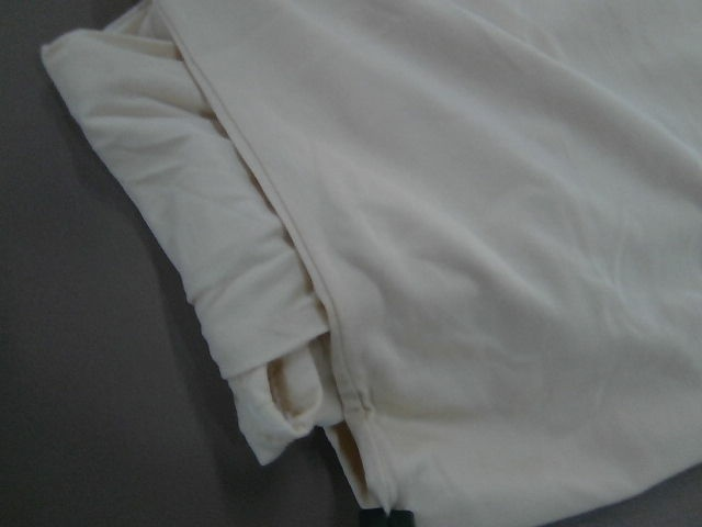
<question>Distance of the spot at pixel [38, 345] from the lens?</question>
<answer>Depth: 0.171 metres.</answer>
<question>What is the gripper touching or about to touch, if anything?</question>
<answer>The edge of the cream cloth</answer>
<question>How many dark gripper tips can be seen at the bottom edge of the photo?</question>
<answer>Two</answer>
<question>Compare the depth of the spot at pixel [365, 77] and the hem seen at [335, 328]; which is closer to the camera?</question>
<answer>Looks like the hem seen at [335, 328].</answer>
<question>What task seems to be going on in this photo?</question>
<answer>The robot seems to be handling or folding a piece of fabric.</answer>
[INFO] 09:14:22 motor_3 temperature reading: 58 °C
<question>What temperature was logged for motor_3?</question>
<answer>58 °C</answer>
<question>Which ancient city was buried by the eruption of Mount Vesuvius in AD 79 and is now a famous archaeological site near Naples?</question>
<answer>Pompeii</answer>
